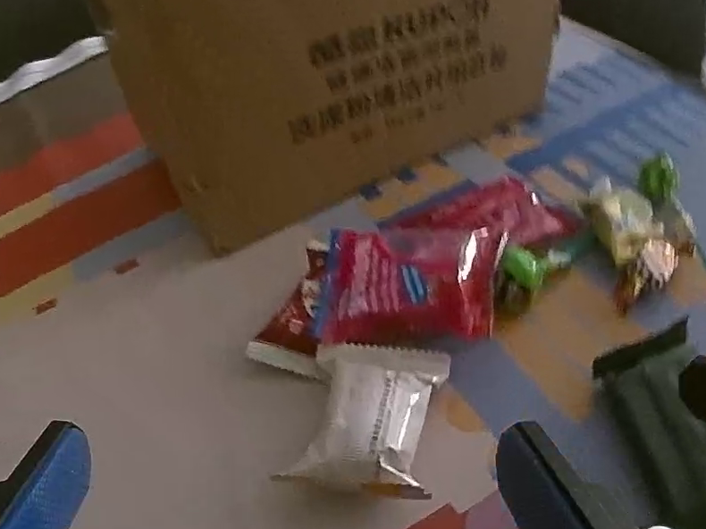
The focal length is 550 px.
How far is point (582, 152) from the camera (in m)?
0.282
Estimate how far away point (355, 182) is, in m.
0.281
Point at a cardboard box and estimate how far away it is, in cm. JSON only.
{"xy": [306, 37], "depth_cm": 21.2}
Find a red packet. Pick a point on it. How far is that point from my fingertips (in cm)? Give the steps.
Where the fingertips would meet: pixel (291, 419), depth ≈ 13.1 cm
Red packet: pixel (396, 283), depth ≈ 20.2 cm
Ahead = object depth - fingertip depth = 20.2 - 13.1 = 7.1 cm
Right of the fingertips ≈ 3.9 cm
Down from the fingertips ≈ -3.2 cm
Distance = sqrt(ahead^2 + right^2 + down^2) = sqrt(7.1^2 + 3.9^2 + (-3.2)^2) = 8.7 cm
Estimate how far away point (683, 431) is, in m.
0.155
